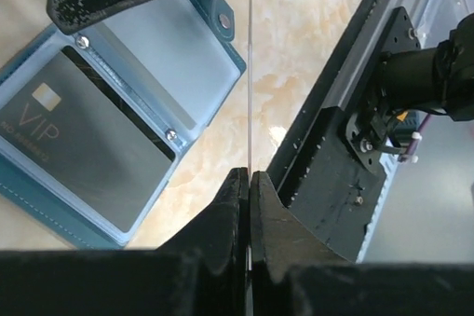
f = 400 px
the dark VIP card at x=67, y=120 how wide Measured across, the dark VIP card at x=67, y=120 comes to 5.2 centimetres.
